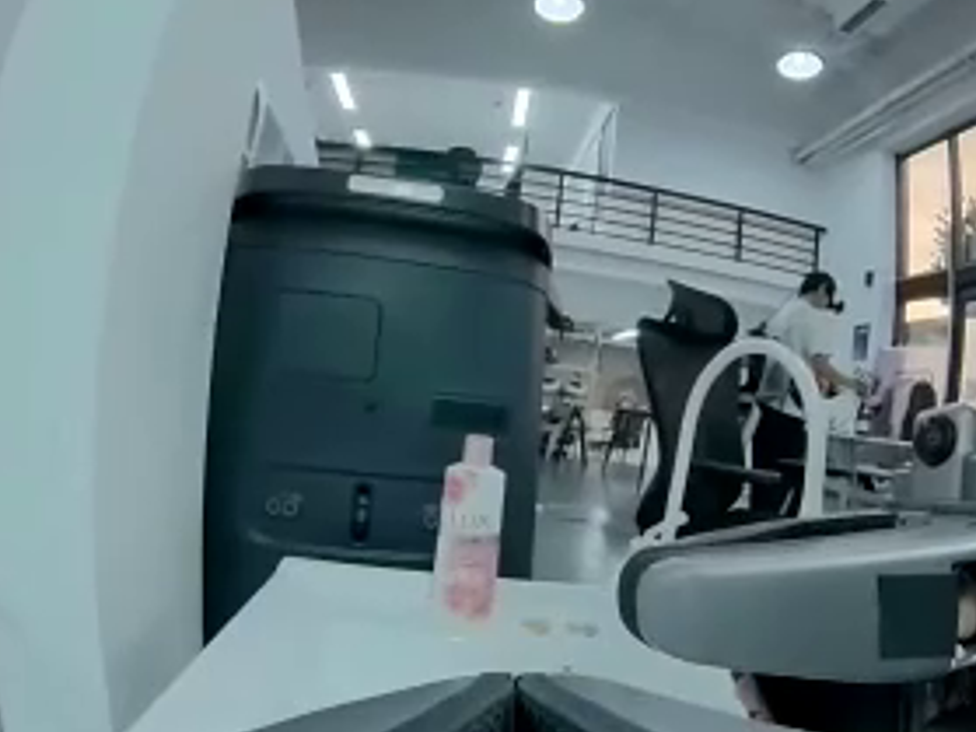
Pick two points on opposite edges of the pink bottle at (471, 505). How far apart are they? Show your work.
True size ≈ 20.7 cm
Edges: (462, 618), (478, 436)
Size in the image = √((478 − 462)² + (618 − 436)²) = 183 px
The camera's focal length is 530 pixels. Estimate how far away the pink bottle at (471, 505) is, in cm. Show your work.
Distance = focal length × true size / size in the image = 530 × 20.7 / 183 = 60.0 cm
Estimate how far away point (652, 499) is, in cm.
142.9
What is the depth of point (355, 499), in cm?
75.0
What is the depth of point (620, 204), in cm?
608.0
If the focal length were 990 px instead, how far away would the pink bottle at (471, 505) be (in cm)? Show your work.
Distance = focal length × true size / size in the image = 990 × 20.7 / 183 = 112.0 cm
